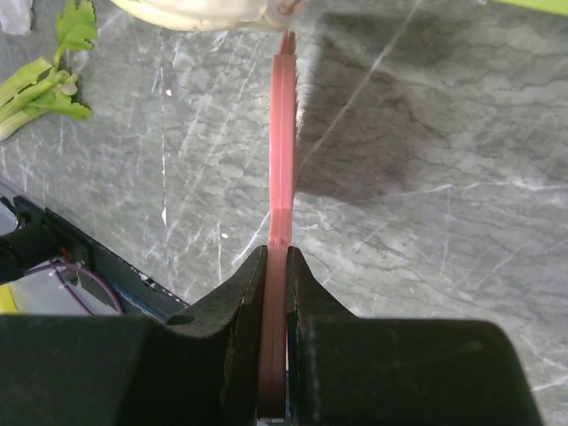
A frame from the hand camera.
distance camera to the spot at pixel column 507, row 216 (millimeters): 207
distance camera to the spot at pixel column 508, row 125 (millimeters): 189
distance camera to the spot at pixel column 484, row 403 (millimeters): 30
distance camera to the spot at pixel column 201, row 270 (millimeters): 394
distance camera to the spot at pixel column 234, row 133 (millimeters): 291
